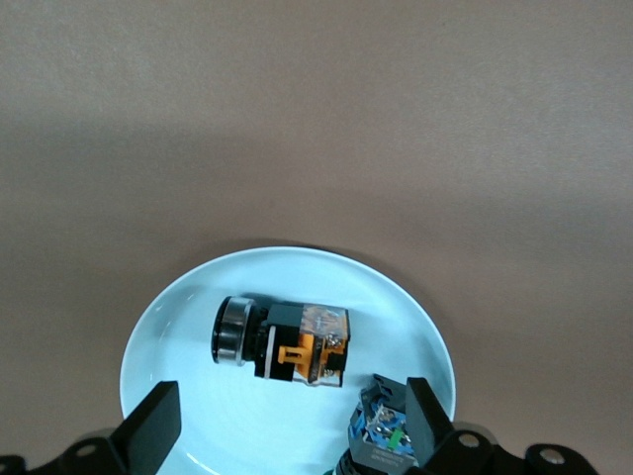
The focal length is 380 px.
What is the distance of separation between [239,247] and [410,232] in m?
0.092

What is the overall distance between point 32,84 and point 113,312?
0.123 metres

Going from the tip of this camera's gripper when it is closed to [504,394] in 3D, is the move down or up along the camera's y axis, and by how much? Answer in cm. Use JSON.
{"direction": "down", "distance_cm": 2.9}

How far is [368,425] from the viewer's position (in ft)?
0.666

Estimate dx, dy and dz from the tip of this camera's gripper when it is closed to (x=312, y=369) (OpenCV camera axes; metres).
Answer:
(0.007, -0.002, 0.016)

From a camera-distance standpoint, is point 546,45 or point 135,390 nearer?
point 546,45

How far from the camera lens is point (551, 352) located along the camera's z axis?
22.0 centimetres

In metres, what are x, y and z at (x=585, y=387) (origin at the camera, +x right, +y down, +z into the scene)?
(0.158, 0.086, 0.226)

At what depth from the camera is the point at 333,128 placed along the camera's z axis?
19.0cm

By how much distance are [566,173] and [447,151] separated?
63 mm

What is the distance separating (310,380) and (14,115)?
19.6 cm

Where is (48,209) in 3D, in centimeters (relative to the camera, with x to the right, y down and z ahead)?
(-14.4, -1.7, 20.2)

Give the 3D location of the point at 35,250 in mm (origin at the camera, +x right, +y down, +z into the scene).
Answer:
(-156, 5, 208)

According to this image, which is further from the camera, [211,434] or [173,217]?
[211,434]

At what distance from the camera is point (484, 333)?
0.217 meters

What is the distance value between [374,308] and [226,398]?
0.103m

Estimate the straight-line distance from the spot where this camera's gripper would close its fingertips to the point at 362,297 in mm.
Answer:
64

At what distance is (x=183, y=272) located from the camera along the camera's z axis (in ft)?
0.689

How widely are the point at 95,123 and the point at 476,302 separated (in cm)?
22.1

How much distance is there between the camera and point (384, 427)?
20.2 cm

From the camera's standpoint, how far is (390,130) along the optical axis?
7.47 inches

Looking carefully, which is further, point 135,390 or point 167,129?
point 135,390

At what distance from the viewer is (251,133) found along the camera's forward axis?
0.191m

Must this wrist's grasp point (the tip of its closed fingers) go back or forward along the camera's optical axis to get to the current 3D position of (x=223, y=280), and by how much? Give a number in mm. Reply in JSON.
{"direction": "forward", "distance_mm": 40}

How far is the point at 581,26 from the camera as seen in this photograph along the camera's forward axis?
17.7cm
